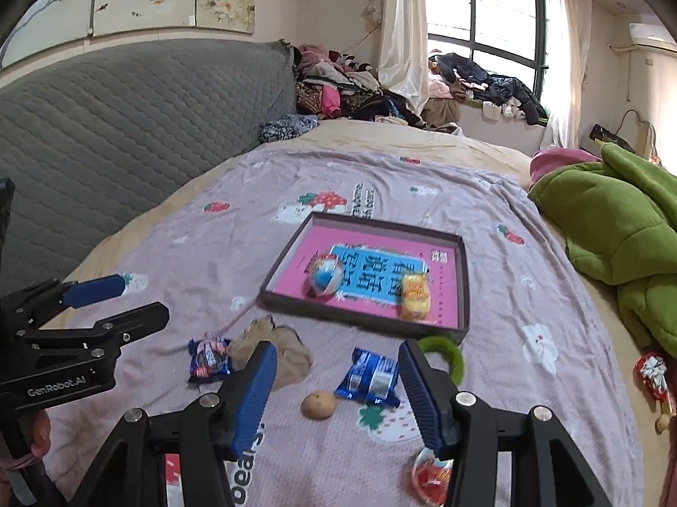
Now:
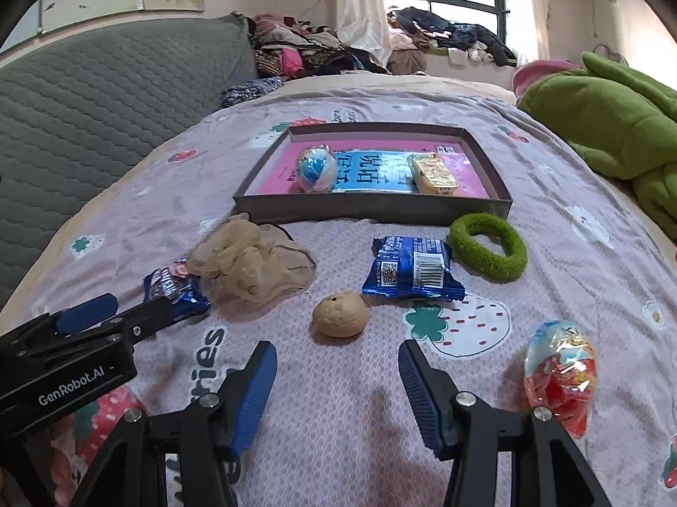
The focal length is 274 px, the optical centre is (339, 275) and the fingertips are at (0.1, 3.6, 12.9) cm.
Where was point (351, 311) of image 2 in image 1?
[325, 407]
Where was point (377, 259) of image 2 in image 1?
[350, 371]
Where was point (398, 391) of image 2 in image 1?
[343, 453]
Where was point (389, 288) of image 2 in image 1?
[352, 392]
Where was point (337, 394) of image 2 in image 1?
[309, 448]
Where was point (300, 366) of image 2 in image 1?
[292, 427]
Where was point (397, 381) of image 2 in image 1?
[343, 447]
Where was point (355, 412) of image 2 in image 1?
[318, 460]
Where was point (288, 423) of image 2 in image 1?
[280, 458]
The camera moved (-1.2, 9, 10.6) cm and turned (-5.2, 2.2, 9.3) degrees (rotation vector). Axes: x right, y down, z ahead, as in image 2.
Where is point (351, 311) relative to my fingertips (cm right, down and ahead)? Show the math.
In image 1: (325, 407)
Lens distortion: too large to triangulate
Depth: about 16.3 cm
Right of the camera = (x - centre x) * depth / focal length = (351 - 339) * 16.3 / 274 = 0.7 cm
Down from the camera = (y - centre y) * depth / focal length = (311 - 275) * 16.3 / 274 = 2.1 cm
Offset = (right, down, depth) - fingertips = (0.7, 2.1, 16.3) - (0.1, 3.6, 12.9) = (0.6, -1.5, 3.4) cm
Would the fingertips close on that exact spot? no
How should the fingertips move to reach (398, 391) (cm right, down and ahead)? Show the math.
In image 1: (343, 453)
Lens distortion: noticeable, but triangulation still works here
With the camera's turn undone = (343, 453) rotated by (5.2, -2.2, -9.3) degrees = (358, 417)
Shift in x = 358 - 398 = -40 px
Pixels from centre = 358 - 339 = 19 px
Depth = (focal length * move right - pixels from centre * move ahead) / shift = (274 * (-1.2) - 19 * 10.6) / (-40) = (-328.8 - 201.4) / (-40) = -530.2 / (-40) = 13.3 cm
Right of the camera: about 3.1 cm
Down from the camera: about 6.1 cm
Offset = (right, down, depth) - fingertips = (3.1, 6.1, 13.3) - (0.1, 3.6, 12.9) = (3.0, 2.5, 0.4) cm
Would the fingertips close on that exact spot? no
